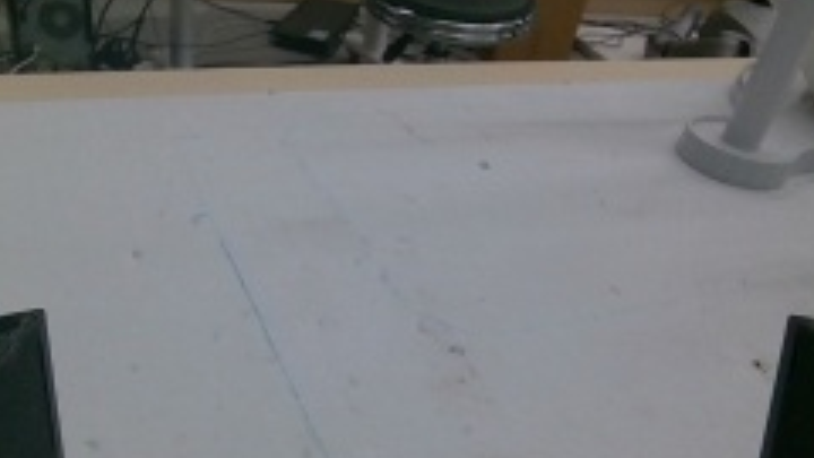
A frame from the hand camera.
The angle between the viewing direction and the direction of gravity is 59 degrees.
